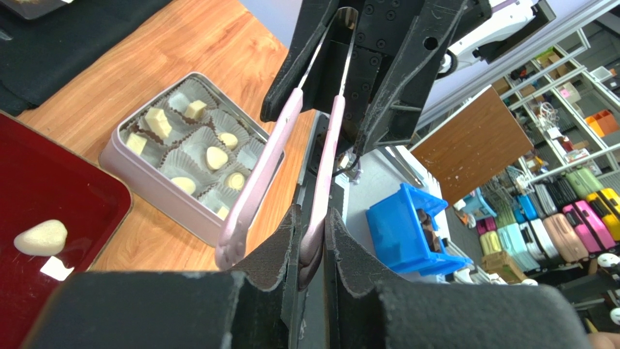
1. How far are the tips of the gripper jaws from the red tray at (43, 182)? Use mm.
300 mm from the fingertips.
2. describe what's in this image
A gripper fitted with pink-tipped tongs is held near a metal tin of pale pieces in wrappers and a dark red tray, with a blue bin and shelves of colorful cases in the background.
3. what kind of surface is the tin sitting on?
It's sitting on a light brown wood-grain tabletop.
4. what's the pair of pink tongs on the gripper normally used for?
Tongs are normally used for gripping and picking up small items such as food.
